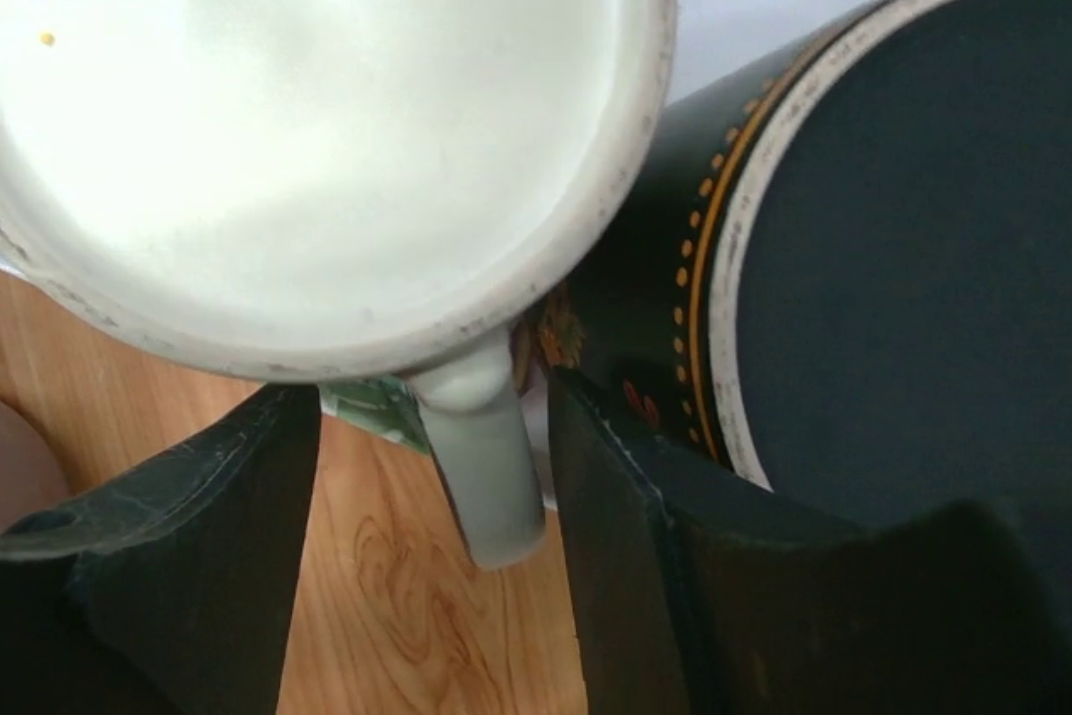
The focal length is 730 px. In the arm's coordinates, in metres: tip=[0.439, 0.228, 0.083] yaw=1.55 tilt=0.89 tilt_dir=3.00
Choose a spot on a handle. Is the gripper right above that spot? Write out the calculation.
Handle: pixel (471, 410)
Spot straight below the gripper: (407, 391)
Gap right in the image ≈ 0.006 m
Gap up in the image ≈ 0.002 m
Image right, in the arm's axes = (cos(yaw), sin(yaw)) = (cos(1.55), sin(1.55)) = (0.021, 1.000)
Image up, in the arm's axes = (-sin(yaw), cos(yaw)) = (-1.000, 0.021)
Move = gap right × image right + gap up × image up = 0.006 × (0.021, 1.000) + 0.002 × (-1.000, 0.021) = (-0.002, 0.006) m
Goal = tip + move = (0.439, 0.228) + (-0.002, 0.006) = (0.437, 0.234) m
Distance to move = √((-0.002)² + 0.006²) = 0.006 m
Lined up (within 0.02 m)? 0.006 < 0.02, so yes
